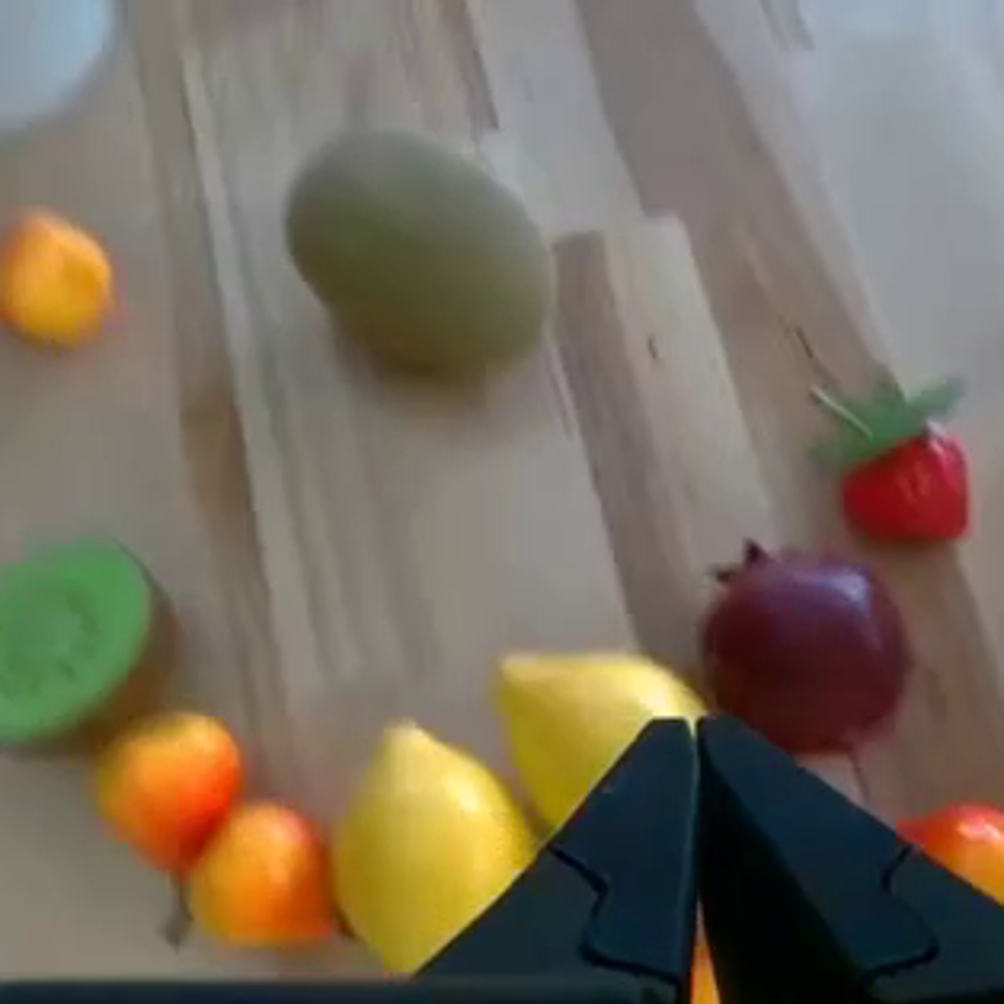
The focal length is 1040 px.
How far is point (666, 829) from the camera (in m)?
0.078
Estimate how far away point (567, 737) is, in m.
0.222
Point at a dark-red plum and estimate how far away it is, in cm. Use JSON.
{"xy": [807, 644], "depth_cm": 22.4}
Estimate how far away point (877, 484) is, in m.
0.257
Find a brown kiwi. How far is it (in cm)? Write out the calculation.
Location: (417, 247)
Edges: (318, 151), (519, 353)
Apparent size = √((519 - 318)² + (353 - 151)²) = 285 px
True size ≈ 6.8 cm
Distance = focal length · true size / apparent size = 1040 · 6.8 / 285 = 24.8 cm
